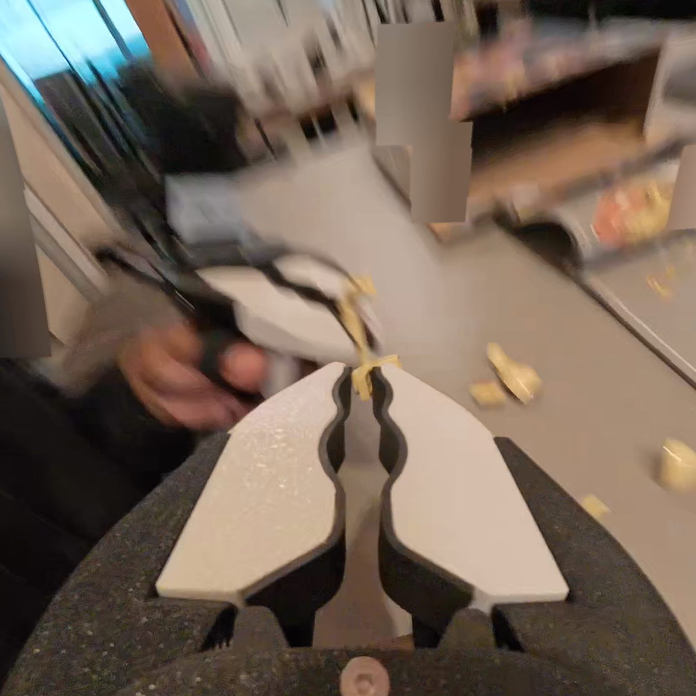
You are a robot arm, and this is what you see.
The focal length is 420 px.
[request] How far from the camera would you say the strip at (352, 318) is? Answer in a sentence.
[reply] The strip at (352, 318) is at a depth of 182 mm.
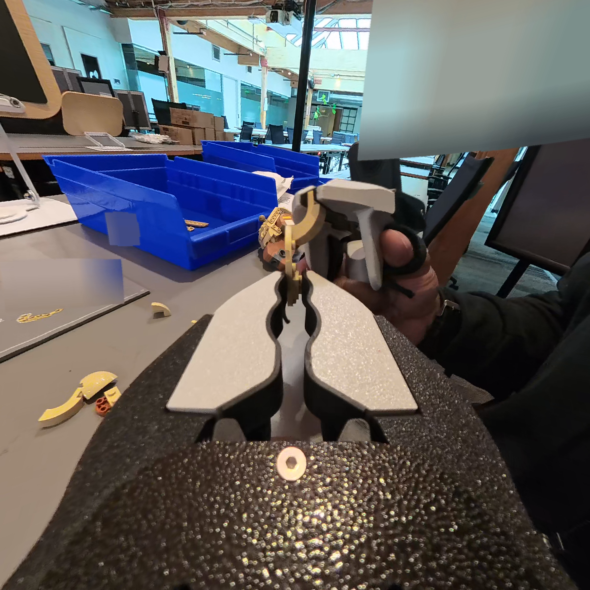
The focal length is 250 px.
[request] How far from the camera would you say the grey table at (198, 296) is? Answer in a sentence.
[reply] The grey table at (198, 296) is at a depth of 296 mm.
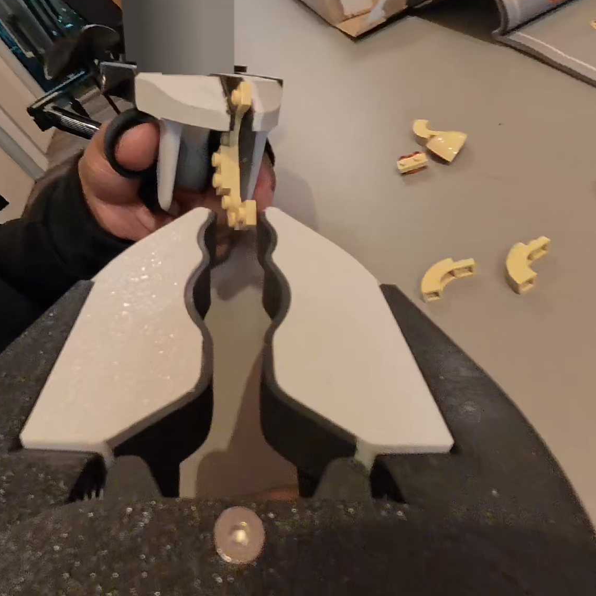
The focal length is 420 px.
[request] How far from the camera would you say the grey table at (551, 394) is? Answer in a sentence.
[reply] The grey table at (551, 394) is at a depth of 167 mm.
